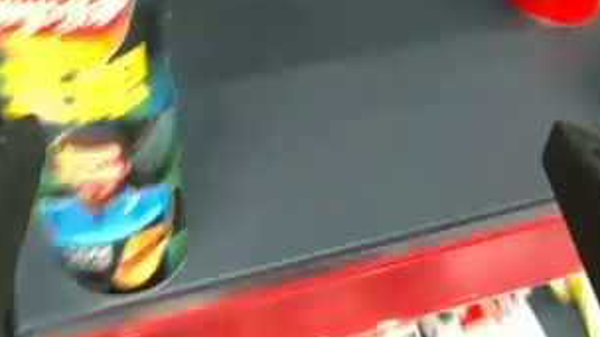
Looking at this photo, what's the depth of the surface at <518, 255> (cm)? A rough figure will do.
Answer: 34 cm
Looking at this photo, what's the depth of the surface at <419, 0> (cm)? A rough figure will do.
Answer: 47 cm
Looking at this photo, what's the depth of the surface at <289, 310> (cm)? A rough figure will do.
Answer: 30 cm
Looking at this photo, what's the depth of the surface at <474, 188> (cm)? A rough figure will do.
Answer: 35 cm
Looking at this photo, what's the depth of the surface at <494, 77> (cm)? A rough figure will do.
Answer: 41 cm
